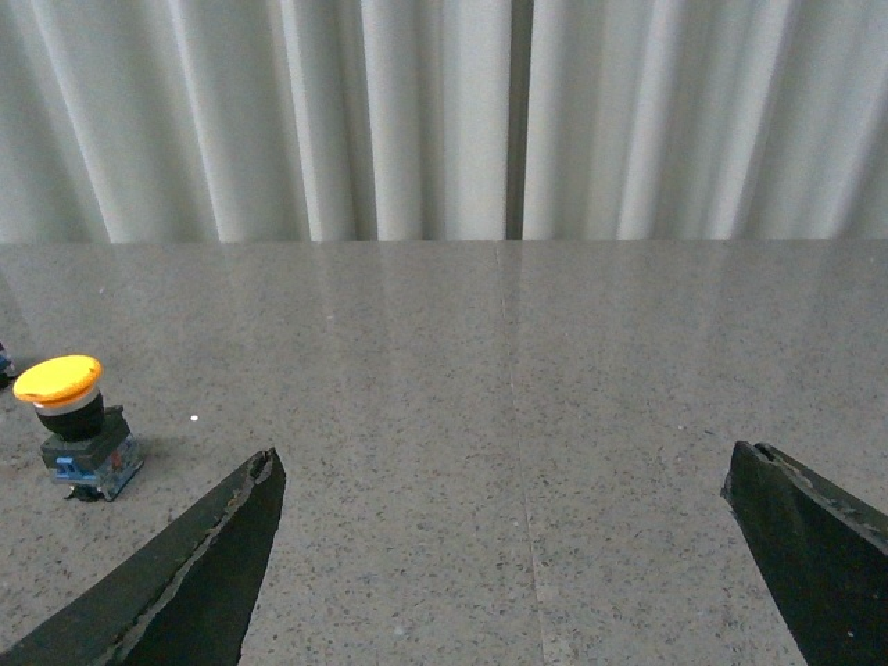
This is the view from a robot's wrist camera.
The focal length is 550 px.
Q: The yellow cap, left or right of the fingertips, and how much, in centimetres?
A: 19.9 centimeters to the left
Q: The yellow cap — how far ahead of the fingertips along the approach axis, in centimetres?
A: 14.8 centimeters
